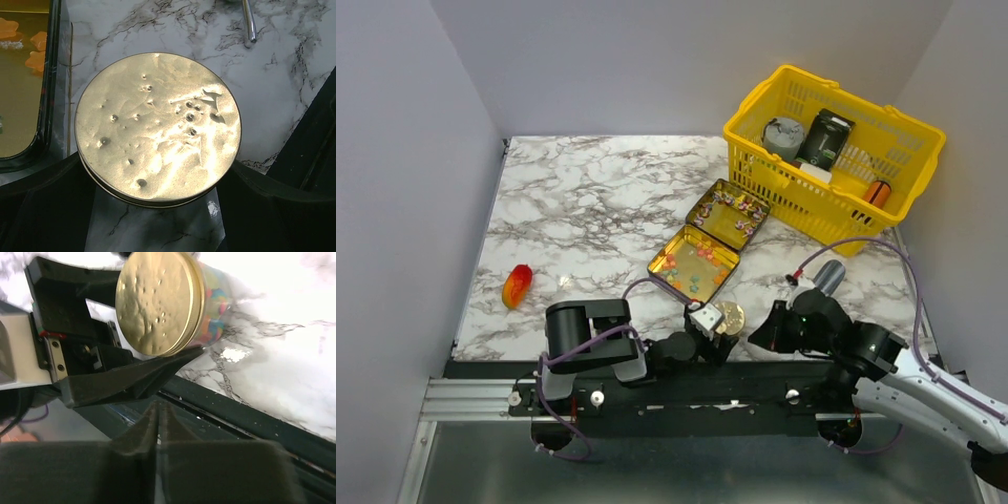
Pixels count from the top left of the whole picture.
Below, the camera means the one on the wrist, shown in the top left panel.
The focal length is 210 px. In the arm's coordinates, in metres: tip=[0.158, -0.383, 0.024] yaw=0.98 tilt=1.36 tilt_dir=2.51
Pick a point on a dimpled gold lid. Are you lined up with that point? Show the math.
Dimpled gold lid: at (157, 126)
Spot straight below the gripper: (160, 154)
Error right in the image ≈ -0.008 m
Error up in the image ≈ -0.006 m (measured parallel to the ground, though from here the point appears above the landing spot)
Image right, in the arm's axes = (cos(yaw), sin(yaw)) = (cos(0.98), sin(0.98)) = (0.557, 0.830)
Image up, in the arm's axes = (-sin(yaw), cos(yaw)) = (-0.830, 0.557)
Move = error right × image right + error up × image up = -0.008 × (0.557, 0.830) + (-0.006) × (-0.830, 0.557) = (0.001, -0.010) m
New position = tip + move = (0.158, -0.383) + (0.001, -0.010) = (0.159, -0.393) m
Length of the move = √(0.001² + (-0.010)²) = 0.010 m
Lined up (within 0.02 m)? 0.010 < 0.02, so yes
